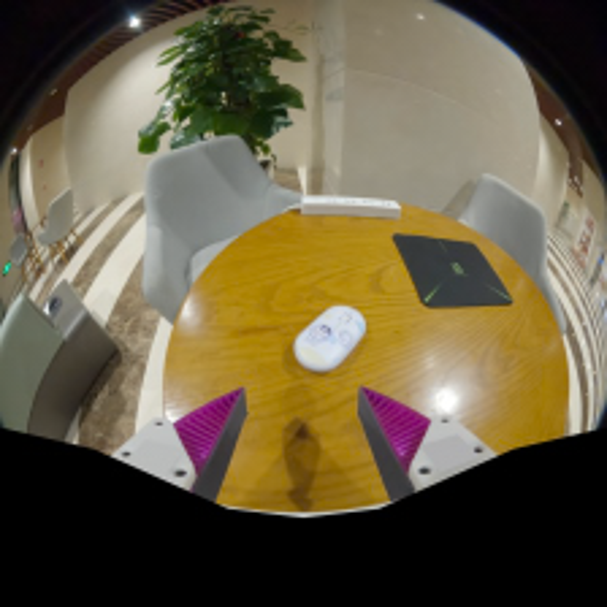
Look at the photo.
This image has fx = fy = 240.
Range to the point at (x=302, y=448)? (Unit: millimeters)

Around 209 mm.

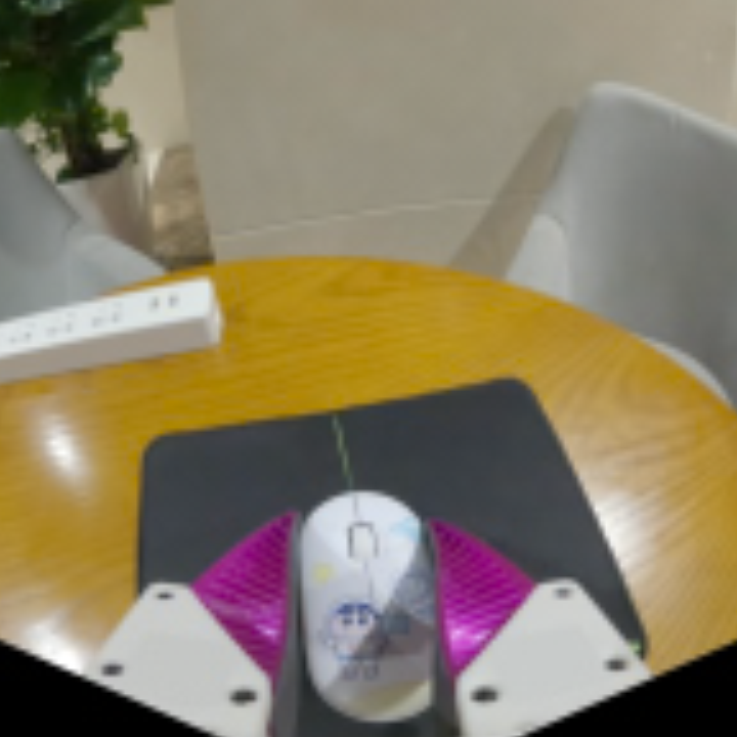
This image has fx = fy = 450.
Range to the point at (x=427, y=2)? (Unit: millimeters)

Around 538 mm.

